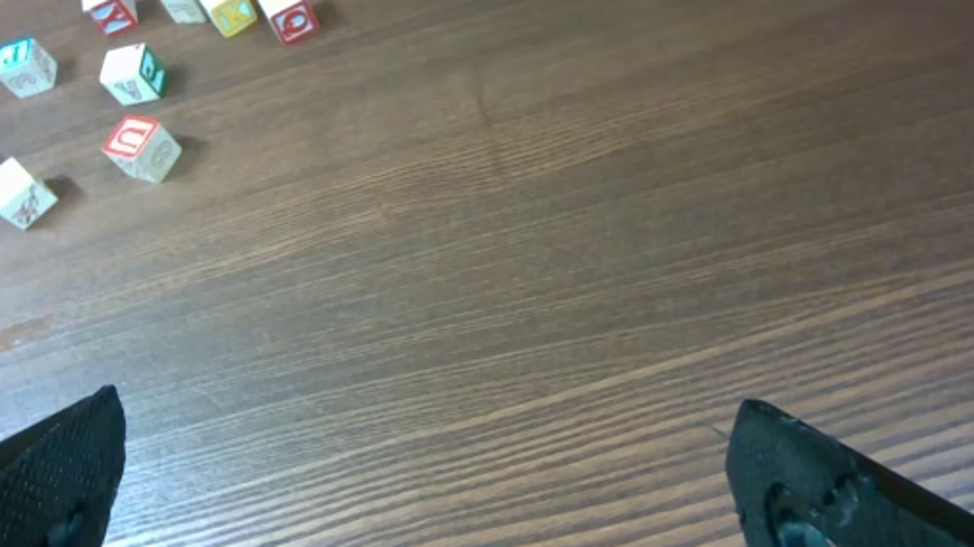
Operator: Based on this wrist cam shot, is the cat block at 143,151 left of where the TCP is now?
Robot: yep
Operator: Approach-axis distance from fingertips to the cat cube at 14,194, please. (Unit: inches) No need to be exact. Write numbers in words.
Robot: twelve inches
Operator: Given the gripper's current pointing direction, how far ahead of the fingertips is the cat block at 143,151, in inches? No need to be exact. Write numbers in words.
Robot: twelve inches
